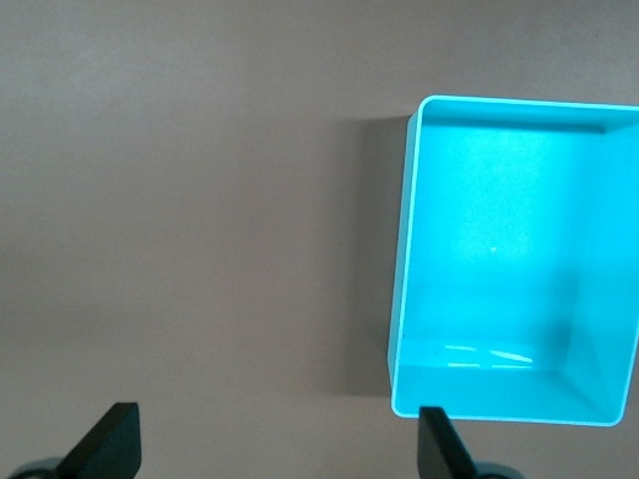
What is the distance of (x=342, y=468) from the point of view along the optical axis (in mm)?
554

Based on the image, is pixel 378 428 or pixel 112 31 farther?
pixel 378 428

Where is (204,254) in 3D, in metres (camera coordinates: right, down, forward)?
(-0.120, 0.015, 0.493)

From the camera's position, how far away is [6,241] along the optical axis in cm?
49.2

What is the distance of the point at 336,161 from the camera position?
0.474 metres

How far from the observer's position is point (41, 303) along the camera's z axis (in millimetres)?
508

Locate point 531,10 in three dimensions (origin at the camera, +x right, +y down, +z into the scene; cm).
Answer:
(20.2, -21.8, 45.0)

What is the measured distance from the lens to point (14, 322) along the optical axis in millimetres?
514

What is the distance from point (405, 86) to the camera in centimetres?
46.1

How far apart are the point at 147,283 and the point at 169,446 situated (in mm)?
199

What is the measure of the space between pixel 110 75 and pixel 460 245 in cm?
39.6

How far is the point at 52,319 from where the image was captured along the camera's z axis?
512 mm

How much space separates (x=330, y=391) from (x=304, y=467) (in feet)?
0.341

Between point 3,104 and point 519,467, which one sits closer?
point 3,104

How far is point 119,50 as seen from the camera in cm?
45.1

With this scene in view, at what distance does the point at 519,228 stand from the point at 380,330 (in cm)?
18.5

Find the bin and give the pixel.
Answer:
(406, 252)

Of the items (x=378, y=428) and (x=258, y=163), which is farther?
(x=378, y=428)
